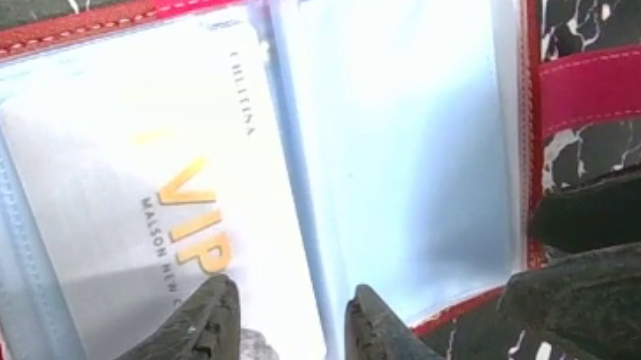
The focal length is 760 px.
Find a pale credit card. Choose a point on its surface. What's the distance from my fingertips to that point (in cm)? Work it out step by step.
Where the fingertips would meet: at (288, 298), depth ≈ 14.9 cm
Pale credit card: at (146, 148), depth ≈ 15.0 cm
Forward = object depth − fingertip depth = 15.0 − 14.9 = 0.1 cm
Right of the fingertips ≈ -2.8 cm
Down from the fingertips ≈ -2.9 cm
Distance = √(forward² + right² + down²) = √(0.1² + (-2.8)² + (-2.9)²) = 4.0 cm
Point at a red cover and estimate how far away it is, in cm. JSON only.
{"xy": [596, 90], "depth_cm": 21.4}
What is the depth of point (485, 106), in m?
0.195
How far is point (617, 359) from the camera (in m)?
0.171
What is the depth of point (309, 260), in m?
0.182
